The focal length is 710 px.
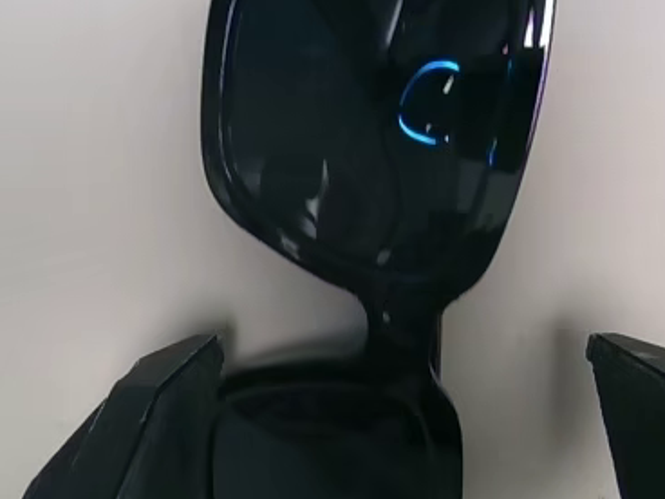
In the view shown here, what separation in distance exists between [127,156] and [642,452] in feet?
0.304

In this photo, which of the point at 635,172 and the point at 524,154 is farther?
the point at 635,172

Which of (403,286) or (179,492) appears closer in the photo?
(179,492)

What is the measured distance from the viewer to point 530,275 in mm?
138

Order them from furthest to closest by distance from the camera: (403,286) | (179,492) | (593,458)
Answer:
(593,458), (403,286), (179,492)

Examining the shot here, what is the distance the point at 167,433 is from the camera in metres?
0.093

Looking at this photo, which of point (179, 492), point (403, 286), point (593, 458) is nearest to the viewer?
point (179, 492)

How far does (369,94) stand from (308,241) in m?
0.025

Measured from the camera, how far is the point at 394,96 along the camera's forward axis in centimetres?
11.1

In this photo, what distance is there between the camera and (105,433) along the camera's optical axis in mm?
87

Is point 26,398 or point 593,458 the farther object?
point 593,458

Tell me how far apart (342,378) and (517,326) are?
0.039 m

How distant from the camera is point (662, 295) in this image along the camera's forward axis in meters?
0.144

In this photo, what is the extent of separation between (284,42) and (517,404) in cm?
8.7

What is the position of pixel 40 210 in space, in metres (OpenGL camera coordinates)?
(-0.049, 0.006, -0.120)

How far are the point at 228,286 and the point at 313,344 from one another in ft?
0.066

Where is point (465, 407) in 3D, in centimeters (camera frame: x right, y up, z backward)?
(2.8, -3.3, -14.6)

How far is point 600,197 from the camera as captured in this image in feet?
0.443

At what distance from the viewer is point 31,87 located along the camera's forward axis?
0.114m

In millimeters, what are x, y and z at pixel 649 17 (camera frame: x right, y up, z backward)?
(55, 40, -125)

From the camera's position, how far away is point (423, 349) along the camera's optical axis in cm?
12.4

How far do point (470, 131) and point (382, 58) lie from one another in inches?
0.69

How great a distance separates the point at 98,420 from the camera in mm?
89
